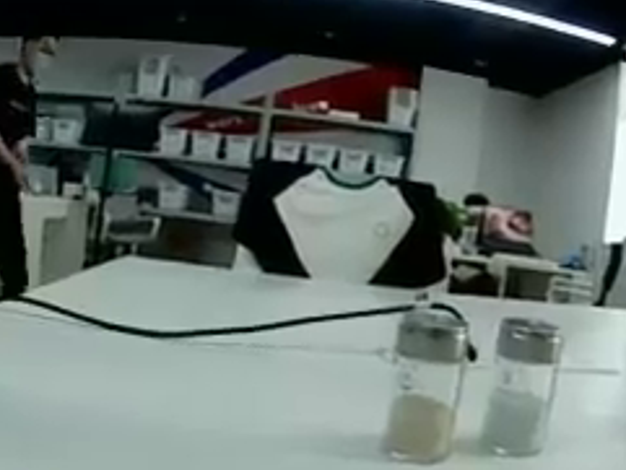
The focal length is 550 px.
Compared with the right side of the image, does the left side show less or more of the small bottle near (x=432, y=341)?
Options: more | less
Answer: less
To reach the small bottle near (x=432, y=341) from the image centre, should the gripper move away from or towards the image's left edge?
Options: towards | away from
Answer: away from
